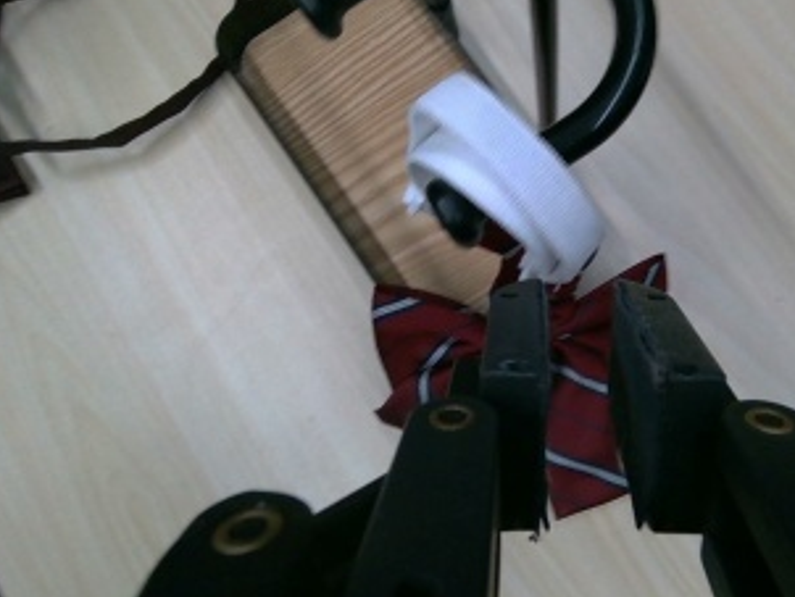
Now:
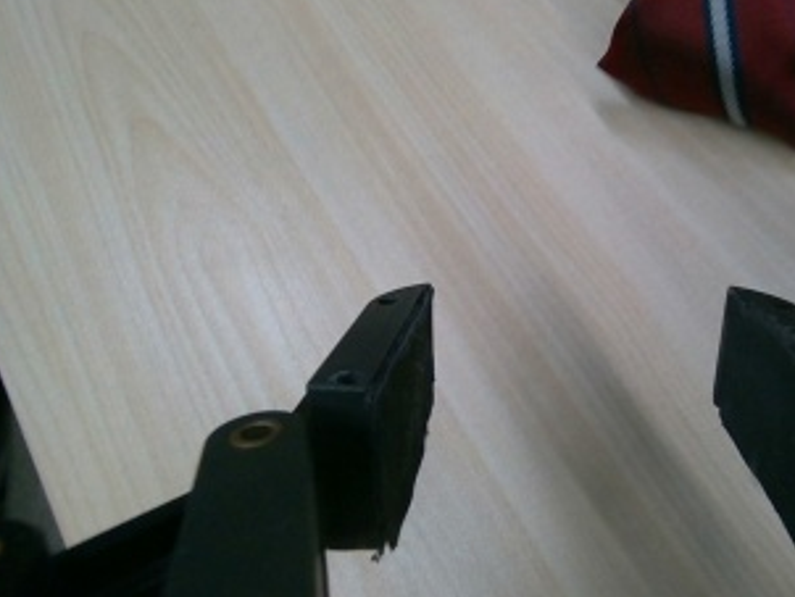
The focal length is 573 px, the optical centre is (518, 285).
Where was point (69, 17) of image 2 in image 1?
[20, 320]
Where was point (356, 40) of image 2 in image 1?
[228, 360]
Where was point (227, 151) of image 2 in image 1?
[143, 435]
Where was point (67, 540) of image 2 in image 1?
out of view
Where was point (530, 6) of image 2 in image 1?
[342, 345]
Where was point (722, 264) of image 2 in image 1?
hidden
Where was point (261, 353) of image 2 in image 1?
hidden
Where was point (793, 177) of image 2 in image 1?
hidden
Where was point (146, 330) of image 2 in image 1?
[94, 556]
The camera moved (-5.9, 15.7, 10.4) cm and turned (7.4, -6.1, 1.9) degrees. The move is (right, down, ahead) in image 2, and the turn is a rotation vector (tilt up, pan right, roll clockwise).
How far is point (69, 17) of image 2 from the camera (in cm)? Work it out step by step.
In image 1: (20, 320)
Lens distortion: small
Corrected for the turn = (20, 320) rotated by (-7.4, 6.1, -1.9) degrees = (114, 404)
Shift in y = 404 - 17 = 387 px
Pixels from centre = 404 - 285 = 119 px
Depth = (focal length * move down - pixels from centre * move ahead) / shift = (573 * 15.7 - 119 * 10.4) / 387 = (8996.1 - 1237.6) / 387 = 7758.5 / 387 = 20.0 cm
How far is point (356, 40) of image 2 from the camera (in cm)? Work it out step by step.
In image 1: (228, 360)
Lens distortion: small
Corrected for the turn = (228, 360) rotated by (-7.4, 6.1, -1.9) degrees = (298, 440)
Shift in y = 440 - 40 = 400 px
Pixels from centre = 440 - 285 = 155 px
Depth = (focal length * move down - pixels from centre * move ahead) / shift = (573 * 15.7 - 155 * 10.4) / 400 = (8996.1 - 1612) / 400 = 7384.1 / 400 = 18.5 cm
